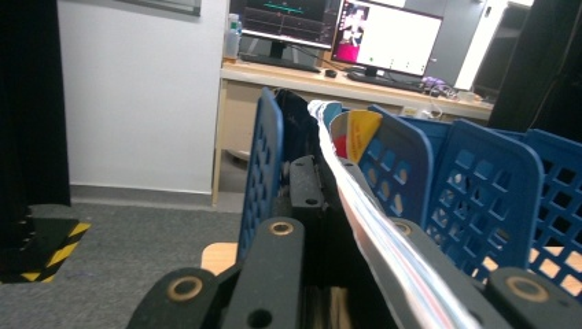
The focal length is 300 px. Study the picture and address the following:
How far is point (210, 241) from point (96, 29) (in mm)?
1004

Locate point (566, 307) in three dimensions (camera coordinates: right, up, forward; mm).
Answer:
(48, -25, 52)

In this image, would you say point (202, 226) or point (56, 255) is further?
point (202, 226)

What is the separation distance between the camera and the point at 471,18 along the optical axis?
2172mm

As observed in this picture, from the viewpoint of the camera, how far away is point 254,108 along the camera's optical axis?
4.786 ft

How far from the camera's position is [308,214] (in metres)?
0.084

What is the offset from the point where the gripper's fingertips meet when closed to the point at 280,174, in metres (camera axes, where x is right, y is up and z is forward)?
(-0.015, 0.002, 0.035)

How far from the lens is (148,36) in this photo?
122.8 centimetres

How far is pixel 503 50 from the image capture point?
2041 mm

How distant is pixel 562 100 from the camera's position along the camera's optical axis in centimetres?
128.6

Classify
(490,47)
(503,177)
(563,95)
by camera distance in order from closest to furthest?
1. (503,177)
2. (563,95)
3. (490,47)

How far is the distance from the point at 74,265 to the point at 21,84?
2.178 feet

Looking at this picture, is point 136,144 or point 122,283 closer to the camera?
point 122,283

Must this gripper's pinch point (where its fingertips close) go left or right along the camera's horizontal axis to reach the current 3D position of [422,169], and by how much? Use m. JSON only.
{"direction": "right", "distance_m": 0.063}

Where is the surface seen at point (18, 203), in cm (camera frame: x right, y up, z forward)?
(-98.8, -14.1, 107.1)

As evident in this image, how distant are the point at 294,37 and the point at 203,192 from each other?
3.392 feet

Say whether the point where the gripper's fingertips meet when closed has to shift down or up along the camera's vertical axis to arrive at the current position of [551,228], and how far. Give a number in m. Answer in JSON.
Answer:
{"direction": "down", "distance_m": 0.046}

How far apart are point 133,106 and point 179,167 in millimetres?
357

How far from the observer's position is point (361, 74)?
1869 mm

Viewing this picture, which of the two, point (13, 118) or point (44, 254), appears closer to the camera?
point (13, 118)

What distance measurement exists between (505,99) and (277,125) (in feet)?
5.208

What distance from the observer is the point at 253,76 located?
1375mm

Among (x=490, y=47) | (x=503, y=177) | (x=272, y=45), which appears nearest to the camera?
(x=503, y=177)

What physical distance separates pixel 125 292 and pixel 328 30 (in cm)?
165.5

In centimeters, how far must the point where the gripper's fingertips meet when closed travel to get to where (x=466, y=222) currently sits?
17.6

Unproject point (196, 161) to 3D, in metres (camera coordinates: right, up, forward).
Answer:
(-0.478, 0.018, 1.507)

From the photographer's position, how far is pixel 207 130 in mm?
1450
